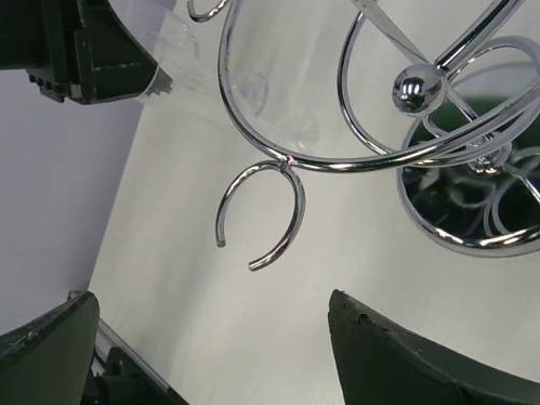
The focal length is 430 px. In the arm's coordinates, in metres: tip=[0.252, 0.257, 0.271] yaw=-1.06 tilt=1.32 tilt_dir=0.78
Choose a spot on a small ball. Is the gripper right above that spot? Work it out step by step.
Small ball: at (420, 89)
Going straight down, the gripper lands at: (461, 349)
Offset right in the image ≈ 0.080 m, ignoring height (the point only appears left of the landing spot because of the viewpoint)
Offset up in the image ≈ 0.044 m
Image right, in the arm's axes = (cos(yaw), sin(yaw)) = (cos(-1.06), sin(-1.06)) = (0.489, -0.872)
Image up, in the arm's axes = (-sin(yaw), cos(yaw)) = (0.872, 0.489)
Move = offset right × image right + offset up × image up = 0.080 × (0.489, -0.872) + 0.044 × (0.872, 0.489) = (0.077, -0.048) m
New position = tip + move = (0.252, 0.257) + (0.077, -0.048) = (0.329, 0.209) m
Distance to move = √(0.077² + (-0.048)²) = 0.091 m
Lined up (within 0.02 m)? 0.091 ≥ 0.02, so no
